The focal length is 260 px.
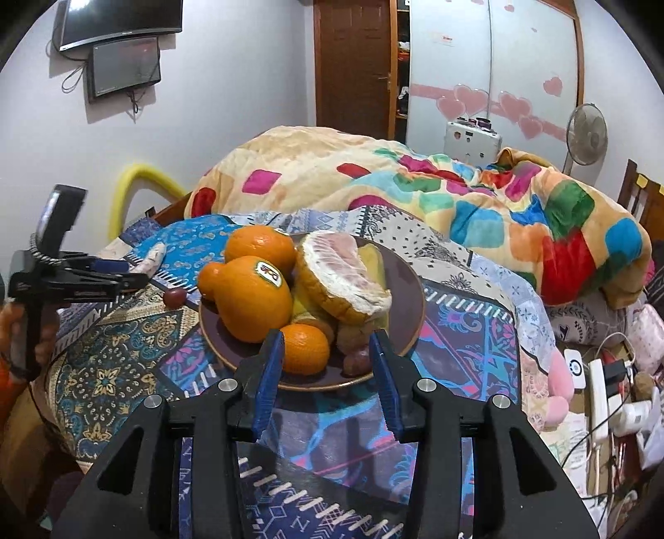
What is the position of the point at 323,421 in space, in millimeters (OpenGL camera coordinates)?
(-1, -94, -146)

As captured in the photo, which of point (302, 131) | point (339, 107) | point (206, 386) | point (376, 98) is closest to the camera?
point (206, 386)

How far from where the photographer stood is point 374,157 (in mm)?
707

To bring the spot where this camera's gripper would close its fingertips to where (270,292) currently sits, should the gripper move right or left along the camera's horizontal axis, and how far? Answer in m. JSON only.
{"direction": "left", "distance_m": 0.035}

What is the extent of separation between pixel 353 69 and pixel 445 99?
1.094 m

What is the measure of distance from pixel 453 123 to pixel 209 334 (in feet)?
5.692

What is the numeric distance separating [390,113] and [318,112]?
1.085 metres

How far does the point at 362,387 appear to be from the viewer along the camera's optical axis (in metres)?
0.165

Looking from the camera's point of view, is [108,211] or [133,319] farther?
[108,211]

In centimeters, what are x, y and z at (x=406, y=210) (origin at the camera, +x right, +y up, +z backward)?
(15.3, 12.0, -45.2)

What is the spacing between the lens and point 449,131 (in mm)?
1288

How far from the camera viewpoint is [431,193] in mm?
527

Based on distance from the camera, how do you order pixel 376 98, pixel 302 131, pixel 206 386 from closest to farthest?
pixel 206 386 < pixel 302 131 < pixel 376 98

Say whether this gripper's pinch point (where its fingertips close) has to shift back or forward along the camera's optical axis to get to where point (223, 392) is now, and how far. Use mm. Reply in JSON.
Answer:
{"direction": "back", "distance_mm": 58}

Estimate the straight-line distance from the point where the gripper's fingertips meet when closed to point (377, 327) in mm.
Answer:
43

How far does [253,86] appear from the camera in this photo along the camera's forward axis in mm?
1546

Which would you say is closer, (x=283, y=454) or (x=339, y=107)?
(x=283, y=454)

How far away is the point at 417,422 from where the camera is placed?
63 mm

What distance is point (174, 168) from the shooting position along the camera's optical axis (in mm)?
1202

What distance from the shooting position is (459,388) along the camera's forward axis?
0.512 feet

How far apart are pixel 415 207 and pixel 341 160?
27.7 cm

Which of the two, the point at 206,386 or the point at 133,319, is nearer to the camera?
the point at 206,386

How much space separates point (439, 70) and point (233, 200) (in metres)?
1.802

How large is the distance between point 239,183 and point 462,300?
1.962ft

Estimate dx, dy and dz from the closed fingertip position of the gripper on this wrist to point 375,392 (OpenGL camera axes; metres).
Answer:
(0.034, -0.045, -0.032)

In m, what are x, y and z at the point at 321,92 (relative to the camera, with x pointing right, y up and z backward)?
(-0.028, 1.919, -2.208)

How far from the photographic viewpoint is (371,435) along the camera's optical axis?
13.7 cm
